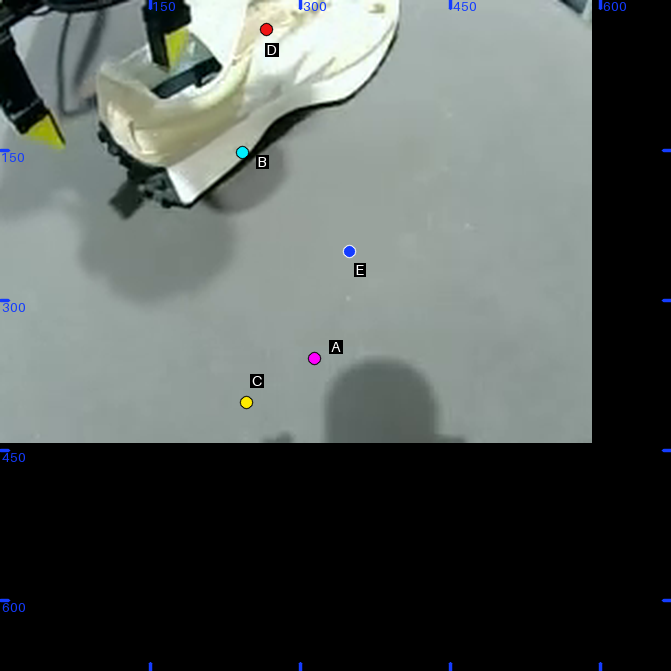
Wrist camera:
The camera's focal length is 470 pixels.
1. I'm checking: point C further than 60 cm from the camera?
no
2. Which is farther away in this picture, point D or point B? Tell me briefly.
It's point B.
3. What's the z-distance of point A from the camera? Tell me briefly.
Its depth is about 29.3 cm.
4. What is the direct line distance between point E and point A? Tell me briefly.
Estimated: 7.9 cm.
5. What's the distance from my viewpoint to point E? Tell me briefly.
It's about 32.4 cm away.
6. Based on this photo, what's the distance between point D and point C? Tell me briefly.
My estimate is 24.9 cm.
